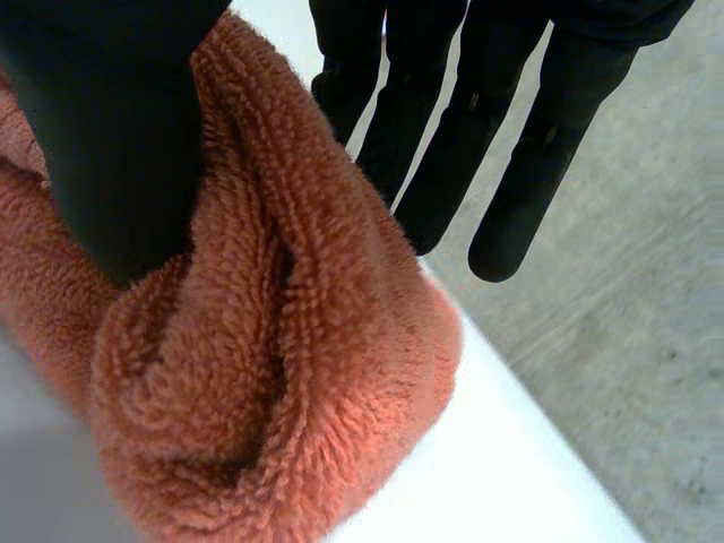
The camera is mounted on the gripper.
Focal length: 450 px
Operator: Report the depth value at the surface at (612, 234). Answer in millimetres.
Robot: 542 millimetres
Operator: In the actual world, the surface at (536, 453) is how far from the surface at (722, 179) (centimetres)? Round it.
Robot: 37 centimetres
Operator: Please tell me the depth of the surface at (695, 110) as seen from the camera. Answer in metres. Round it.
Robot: 0.52 metres
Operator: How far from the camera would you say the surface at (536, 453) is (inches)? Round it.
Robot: 16 inches
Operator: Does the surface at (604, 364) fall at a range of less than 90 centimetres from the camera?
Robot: yes
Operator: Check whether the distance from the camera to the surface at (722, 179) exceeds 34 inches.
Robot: no
